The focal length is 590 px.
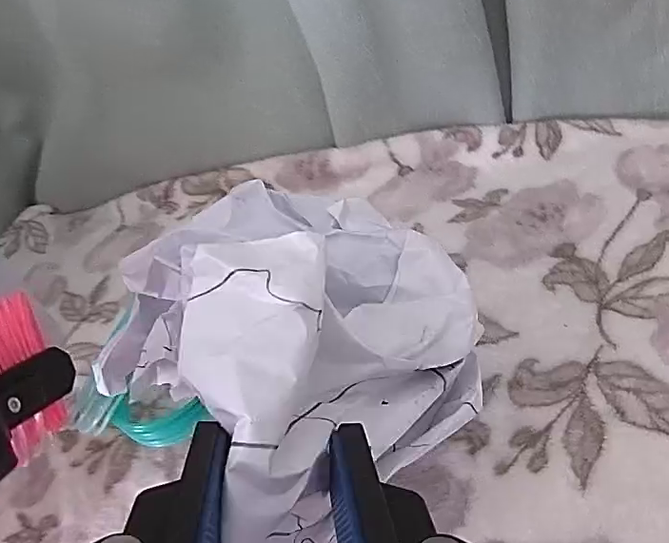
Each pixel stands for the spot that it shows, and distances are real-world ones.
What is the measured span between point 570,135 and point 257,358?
279mm

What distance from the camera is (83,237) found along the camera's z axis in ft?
1.443

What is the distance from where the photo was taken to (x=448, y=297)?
146mm

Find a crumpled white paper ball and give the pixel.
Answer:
[319,310]

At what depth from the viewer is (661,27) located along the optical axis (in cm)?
27.4

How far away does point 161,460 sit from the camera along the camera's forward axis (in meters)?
0.260

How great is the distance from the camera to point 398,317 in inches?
5.41

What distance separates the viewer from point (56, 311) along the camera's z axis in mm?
380

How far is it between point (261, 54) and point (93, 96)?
129mm

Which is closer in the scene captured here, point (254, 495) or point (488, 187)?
point (254, 495)

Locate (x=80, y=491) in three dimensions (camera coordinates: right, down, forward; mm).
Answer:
(-126, 112, 260)

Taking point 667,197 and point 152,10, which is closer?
point 667,197

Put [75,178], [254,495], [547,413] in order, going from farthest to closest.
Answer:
[75,178] → [547,413] → [254,495]

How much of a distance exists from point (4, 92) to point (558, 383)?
454 mm

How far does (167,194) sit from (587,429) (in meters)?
0.335

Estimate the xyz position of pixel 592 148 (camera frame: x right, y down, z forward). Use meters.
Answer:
(0.153, -0.072, 0.315)

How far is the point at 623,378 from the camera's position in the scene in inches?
8.42

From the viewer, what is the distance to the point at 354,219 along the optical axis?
0.153 metres
